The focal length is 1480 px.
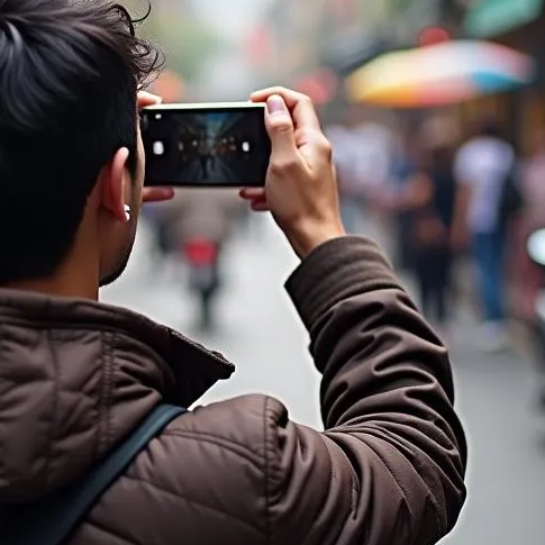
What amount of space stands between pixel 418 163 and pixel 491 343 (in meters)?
3.51

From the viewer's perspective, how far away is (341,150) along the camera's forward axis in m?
27.9

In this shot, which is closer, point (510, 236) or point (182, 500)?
point (182, 500)

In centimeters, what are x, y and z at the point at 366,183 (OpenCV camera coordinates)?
(157, -148, 2481)

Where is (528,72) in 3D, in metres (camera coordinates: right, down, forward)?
(3.08, -2.41, 17.96)

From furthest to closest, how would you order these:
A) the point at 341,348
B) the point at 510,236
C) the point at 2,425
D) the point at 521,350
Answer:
the point at 510,236
the point at 521,350
the point at 341,348
the point at 2,425

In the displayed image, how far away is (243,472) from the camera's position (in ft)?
4.59

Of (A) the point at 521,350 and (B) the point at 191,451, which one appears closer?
(B) the point at 191,451

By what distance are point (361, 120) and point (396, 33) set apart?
47.3 ft

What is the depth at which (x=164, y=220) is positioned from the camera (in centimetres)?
1792

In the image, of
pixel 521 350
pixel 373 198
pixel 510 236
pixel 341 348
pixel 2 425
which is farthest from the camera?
pixel 373 198

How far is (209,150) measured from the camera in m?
1.77

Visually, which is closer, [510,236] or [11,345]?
[11,345]

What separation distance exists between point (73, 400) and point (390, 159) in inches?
909

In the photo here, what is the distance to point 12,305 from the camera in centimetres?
137

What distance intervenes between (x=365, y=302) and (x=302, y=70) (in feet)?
248

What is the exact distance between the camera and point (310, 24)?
78.8m

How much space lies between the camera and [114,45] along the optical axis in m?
1.43

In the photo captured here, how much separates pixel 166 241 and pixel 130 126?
676 inches

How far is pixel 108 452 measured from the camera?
1390 mm

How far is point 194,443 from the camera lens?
1.41m

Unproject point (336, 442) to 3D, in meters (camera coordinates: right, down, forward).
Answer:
(0.06, 0.17, 1.53)

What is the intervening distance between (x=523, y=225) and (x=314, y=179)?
14.5 meters
